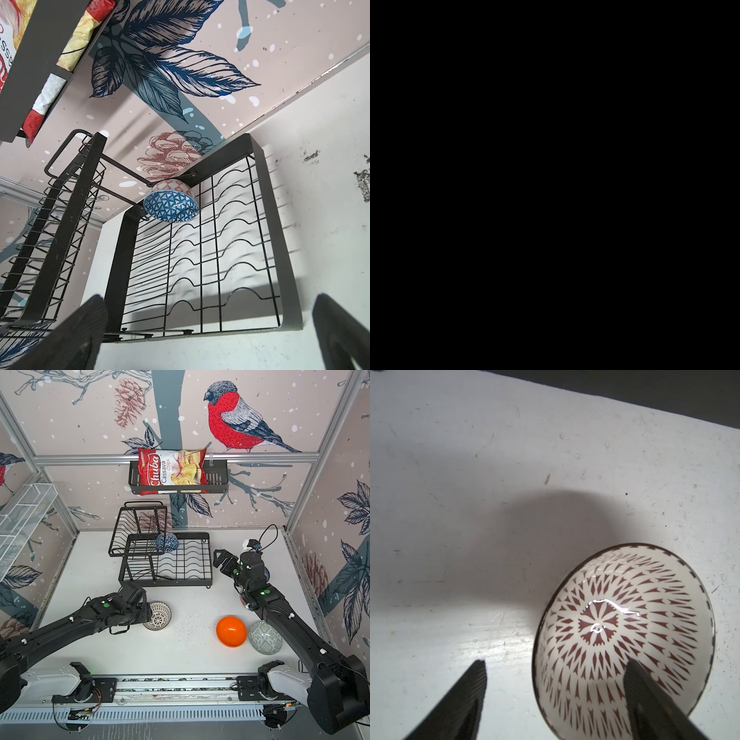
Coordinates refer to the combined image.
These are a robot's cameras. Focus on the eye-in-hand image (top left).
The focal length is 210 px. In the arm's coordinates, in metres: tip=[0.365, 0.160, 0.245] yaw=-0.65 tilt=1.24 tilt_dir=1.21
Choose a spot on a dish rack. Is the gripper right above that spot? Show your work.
Dish rack: pixel (284, 259)
Spot straight below the gripper: (340, 338)
Error right in the image ≈ -0.027 m
Error up in the image ≈ 0.078 m
Image right, in the arm's axes = (cos(yaw), sin(yaw)) = (cos(-0.65), sin(-0.65)) = (0.796, -0.605)
Image up, in the arm's axes = (-sin(yaw), cos(yaw)) = (0.605, 0.796)
Move = error right × image right + error up × image up = -0.027 × (0.796, -0.605) + 0.078 × (0.605, 0.796) = (0.026, 0.078) m
New position = tip + move = (0.365, 0.160) + (0.026, 0.078) = (0.391, 0.238) m
Length of the move = √(0.026² + 0.078²) = 0.082 m
Lined up (within 0.02 m)? 0.082 ≥ 0.02, so no
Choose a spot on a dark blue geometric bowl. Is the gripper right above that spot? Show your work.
Dark blue geometric bowl: pixel (171, 205)
Spot straight below the gripper: (340, 338)
Error right in the image ≈ -0.234 m
Error up in the image ≈ 0.229 m
Image right, in the arm's axes = (cos(yaw), sin(yaw)) = (cos(-0.65), sin(-0.65)) = (0.796, -0.605)
Image up, in the arm's axes = (-sin(yaw), cos(yaw)) = (0.605, 0.796)
Move = error right × image right + error up × image up = -0.234 × (0.796, -0.605) + 0.229 × (0.605, 0.796) = (-0.048, 0.324) m
New position = tip + move = (0.365, 0.160) + (-0.048, 0.324) = (0.317, 0.484) m
Length of the move = √((-0.048)² + 0.324²) = 0.328 m
Lined up (within 0.02 m)? 0.328 ≥ 0.02, so no
